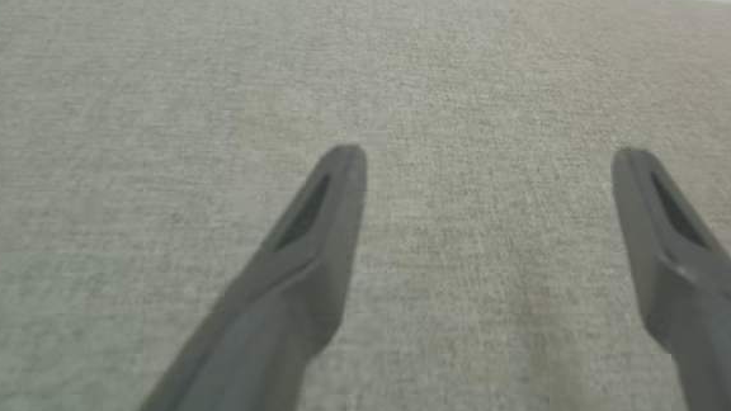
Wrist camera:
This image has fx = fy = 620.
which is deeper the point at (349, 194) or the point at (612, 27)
The point at (612, 27), it's more distant.
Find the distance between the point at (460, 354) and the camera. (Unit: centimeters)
Roughly 11.6 cm from the viewpoint.
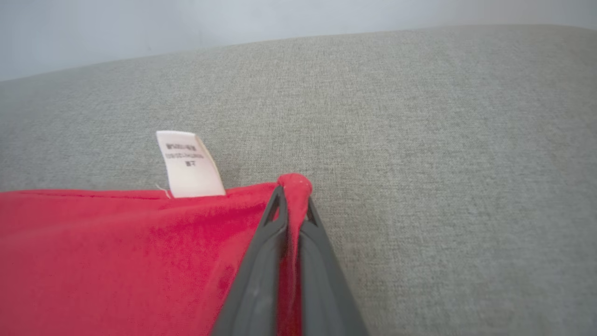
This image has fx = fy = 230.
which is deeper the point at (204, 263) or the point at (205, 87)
The point at (205, 87), it's more distant.
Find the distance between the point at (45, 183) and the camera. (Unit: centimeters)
Roughly 14.4 cm from the viewpoint.
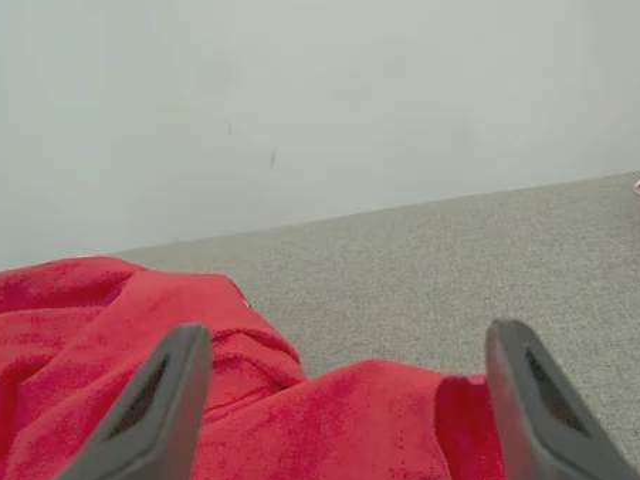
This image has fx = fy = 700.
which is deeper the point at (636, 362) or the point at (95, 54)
The point at (95, 54), it's more distant.
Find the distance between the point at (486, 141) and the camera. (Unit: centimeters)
Roughly 63.8 cm from the viewpoint.
